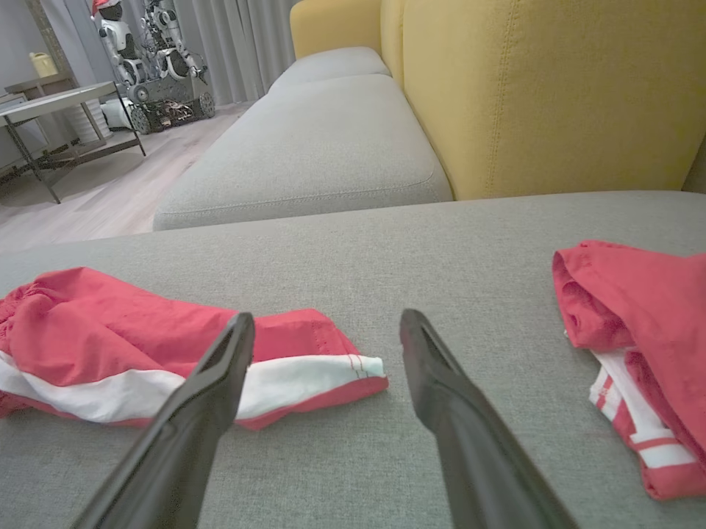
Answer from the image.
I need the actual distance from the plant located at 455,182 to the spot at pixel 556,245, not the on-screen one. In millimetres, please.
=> I don't see a plant.
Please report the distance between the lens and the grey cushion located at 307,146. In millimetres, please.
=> Approximately 736 mm
